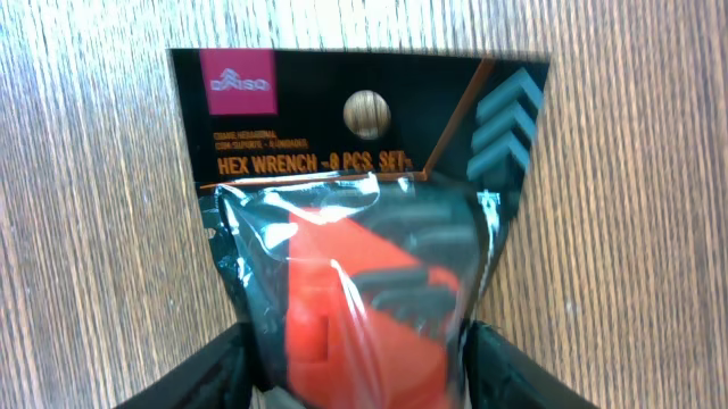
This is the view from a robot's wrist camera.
Question: Pixel 588,78 — depth?
Answer: 94 mm

Question: How much distance separates the camera from pixel 240,315?
Answer: 96 mm

Question: Could you tell me how far apart pixel 582,159 and pixel 575,316 really are?
Answer: 42 mm

Question: Depth of pixel 587,152 from the viewer?
Answer: 95 mm

Question: From the camera, how far is pixel 582,159?
Answer: 96 mm

Question: Tell me the distance from the viewpoint to pixel 596,172.
Answer: 96 mm

Question: Is pixel 509,232 more than 120 mm from where the picture was taken? (Y/N)
Answer: N

Question: What's the straight distance from pixel 587,152 over to pixel 509,232?
Answer: 29 mm

